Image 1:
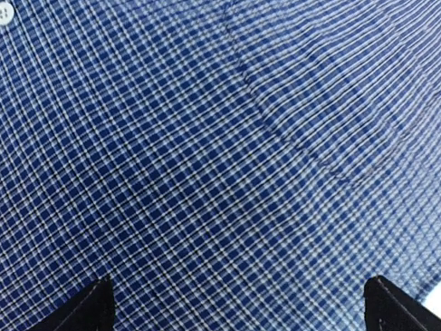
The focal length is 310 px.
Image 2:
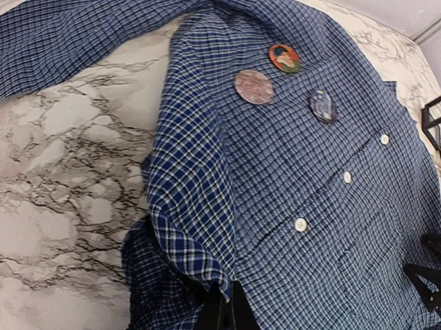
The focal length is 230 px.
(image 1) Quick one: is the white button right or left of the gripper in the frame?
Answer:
Left
